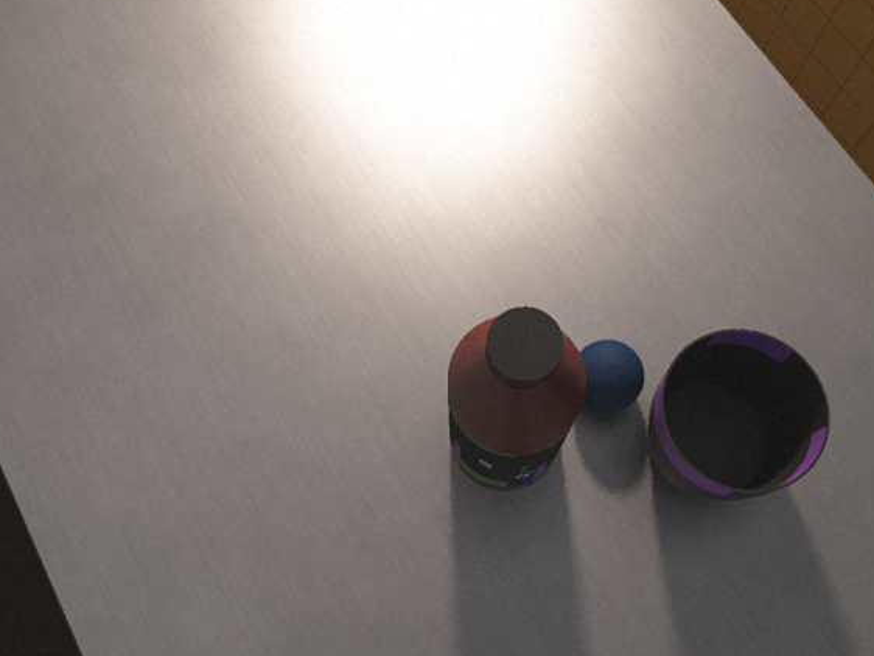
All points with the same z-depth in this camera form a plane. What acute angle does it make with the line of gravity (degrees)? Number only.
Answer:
71
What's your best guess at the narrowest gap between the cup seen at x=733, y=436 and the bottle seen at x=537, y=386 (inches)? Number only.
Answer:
1.6
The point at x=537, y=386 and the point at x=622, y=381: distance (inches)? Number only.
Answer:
5.2
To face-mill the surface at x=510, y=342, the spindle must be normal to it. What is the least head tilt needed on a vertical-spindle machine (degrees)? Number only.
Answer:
0
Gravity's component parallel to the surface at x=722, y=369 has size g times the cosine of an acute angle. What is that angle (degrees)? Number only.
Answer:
10
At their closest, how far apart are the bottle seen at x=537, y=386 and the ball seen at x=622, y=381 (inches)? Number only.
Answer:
0.5
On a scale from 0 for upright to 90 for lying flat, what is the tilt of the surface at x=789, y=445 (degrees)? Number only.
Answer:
8
